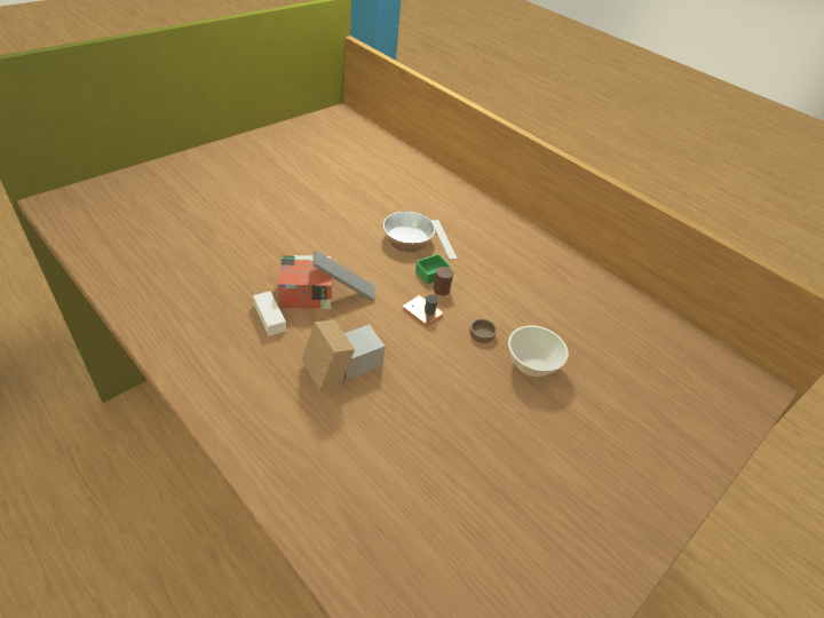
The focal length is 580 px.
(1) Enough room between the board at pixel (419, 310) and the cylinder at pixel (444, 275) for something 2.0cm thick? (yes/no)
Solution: Yes
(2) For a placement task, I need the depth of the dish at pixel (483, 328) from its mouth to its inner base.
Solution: 1.5cm
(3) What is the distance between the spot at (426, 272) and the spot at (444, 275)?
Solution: 5.4cm
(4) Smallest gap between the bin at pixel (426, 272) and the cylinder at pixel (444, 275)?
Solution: 1.1cm
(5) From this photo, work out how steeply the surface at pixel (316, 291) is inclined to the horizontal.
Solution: 89 deg
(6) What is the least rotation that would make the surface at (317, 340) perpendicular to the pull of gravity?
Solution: 72 deg
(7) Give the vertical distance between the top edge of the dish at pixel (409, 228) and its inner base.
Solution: 3.4cm
